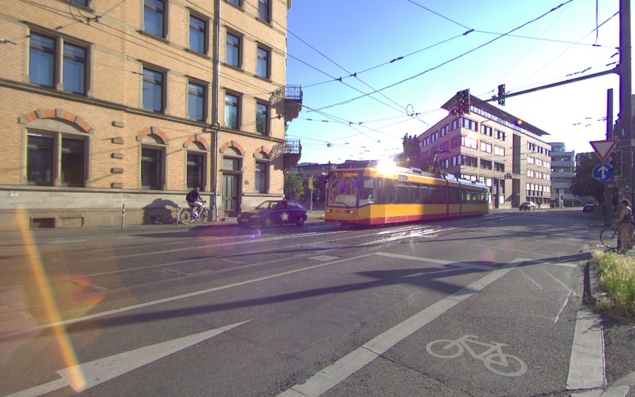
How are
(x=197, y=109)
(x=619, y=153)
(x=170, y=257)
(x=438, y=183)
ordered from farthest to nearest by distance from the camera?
(x=619, y=153) → (x=438, y=183) → (x=197, y=109) → (x=170, y=257)

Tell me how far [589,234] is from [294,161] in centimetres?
1777

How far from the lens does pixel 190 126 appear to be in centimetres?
1857

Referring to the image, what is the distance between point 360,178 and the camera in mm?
17965

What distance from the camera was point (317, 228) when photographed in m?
15.8

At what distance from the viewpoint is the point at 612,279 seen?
17.0ft

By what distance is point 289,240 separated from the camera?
466 inches

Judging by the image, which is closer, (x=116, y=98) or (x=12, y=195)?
(x=12, y=195)

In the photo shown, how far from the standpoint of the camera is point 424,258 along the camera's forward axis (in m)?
8.65

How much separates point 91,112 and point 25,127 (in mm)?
2289

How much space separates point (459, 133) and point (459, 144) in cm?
213

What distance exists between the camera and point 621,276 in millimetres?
5631

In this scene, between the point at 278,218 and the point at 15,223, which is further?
the point at 278,218

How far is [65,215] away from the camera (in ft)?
46.4

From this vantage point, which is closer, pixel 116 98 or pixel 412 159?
pixel 116 98

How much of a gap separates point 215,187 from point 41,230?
8465 millimetres

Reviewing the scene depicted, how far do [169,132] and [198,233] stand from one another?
667cm

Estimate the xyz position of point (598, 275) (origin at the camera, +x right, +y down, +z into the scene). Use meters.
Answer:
(4.83, 1.27, 6.16)

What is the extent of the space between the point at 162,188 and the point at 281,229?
250 inches

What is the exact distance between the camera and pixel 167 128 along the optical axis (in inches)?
690

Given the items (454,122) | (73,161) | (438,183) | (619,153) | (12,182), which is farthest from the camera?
(454,122)

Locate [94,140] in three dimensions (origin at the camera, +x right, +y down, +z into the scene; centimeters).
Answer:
(-913, -228, 1490)

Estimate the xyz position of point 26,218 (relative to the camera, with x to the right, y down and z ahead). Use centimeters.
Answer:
(-1041, 70, 1312)
